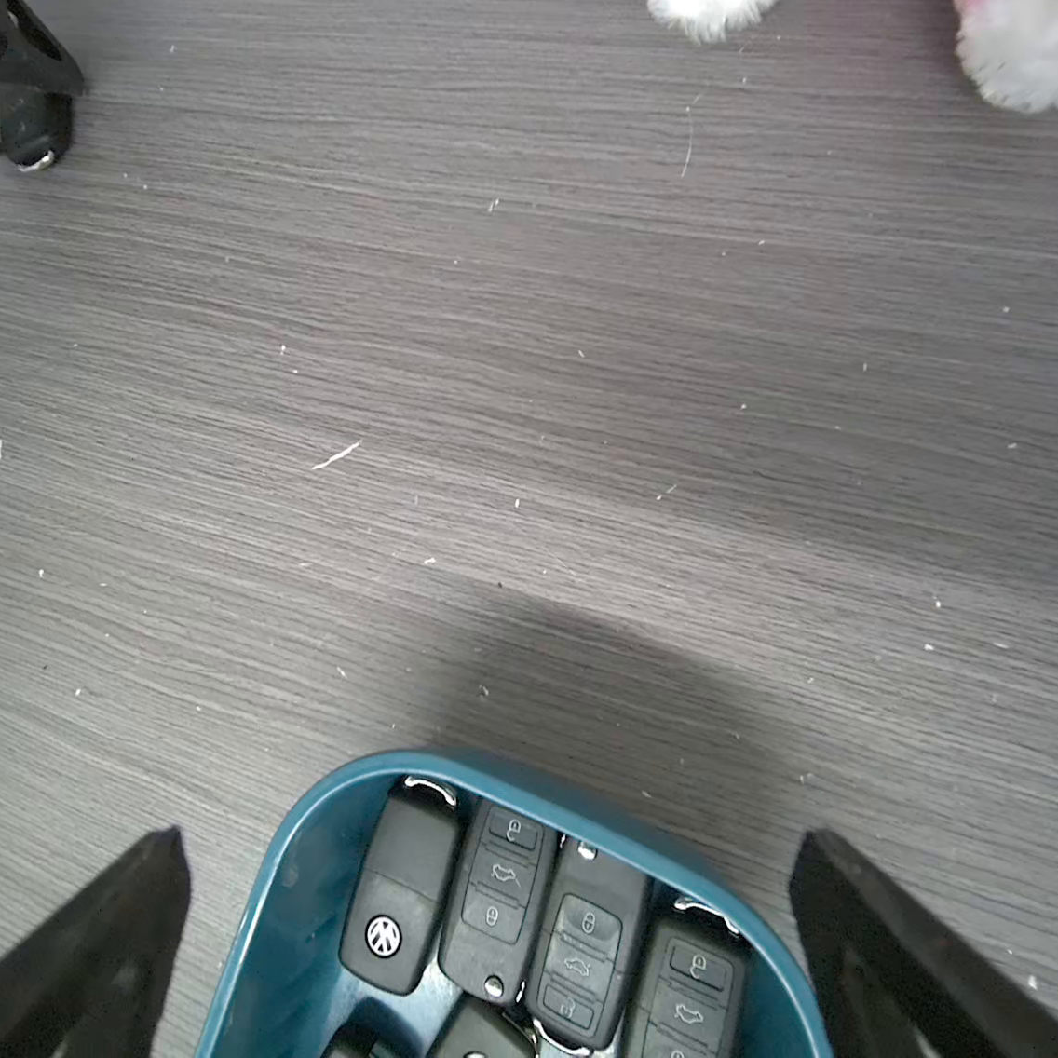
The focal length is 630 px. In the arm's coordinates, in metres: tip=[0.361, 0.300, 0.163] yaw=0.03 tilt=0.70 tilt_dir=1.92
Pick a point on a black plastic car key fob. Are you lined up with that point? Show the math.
Black plastic car key fob: pixel (694, 974)
Spot straight below the gripper: (612, 725)
Gap right in the image ≈ 0.026 m
Gap up in the image ≈ -0.065 m
Image right, in the arm's axes = (cos(yaw), sin(yaw)) = (cos(0.03), sin(0.03)) = (1.000, 0.030)
Image up, in the arm's axes = (-sin(yaw), cos(yaw)) = (-0.030, 1.000)
Move = gap right × image right + gap up × image up = 0.026 × (1.000, 0.030) + (-0.065) × (-0.030, 1.000) = (0.028, -0.064) m
New position = tip + move = (0.361, 0.300) + (0.028, -0.064) = (0.389, 0.236) m
Distance to move = √(0.028² + (-0.064)²) = 0.070 m
Lined up (within 0.02 m)? 0.070 ≥ 0.02, so no
